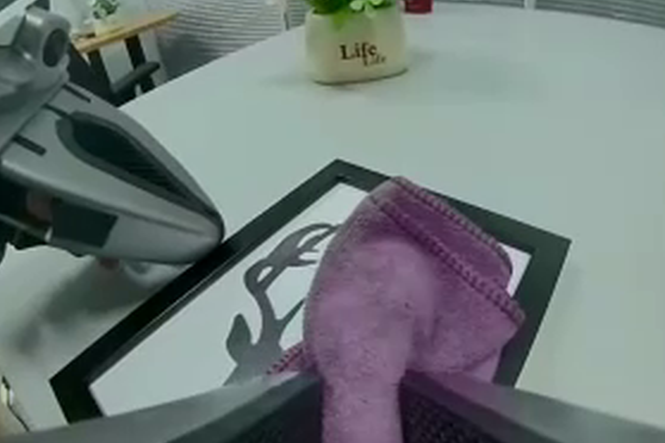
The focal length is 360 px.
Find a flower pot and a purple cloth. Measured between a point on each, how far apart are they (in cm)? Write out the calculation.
Flower pot: pixel (353, 46), depth ≈ 37.4 cm
Purple cloth: pixel (408, 291), depth ≈ 11.9 cm
Difference in the image plane ≈ 20.5 cm
Depth difference = 37.4 − 11.9 = 25.5 cm
Total distance = √(difference in the image plane² + depth difference²) = √(20.5² + 25.5²) = 32.7 cm
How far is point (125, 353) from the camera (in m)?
0.14
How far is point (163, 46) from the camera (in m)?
2.10
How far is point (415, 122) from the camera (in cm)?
30.3
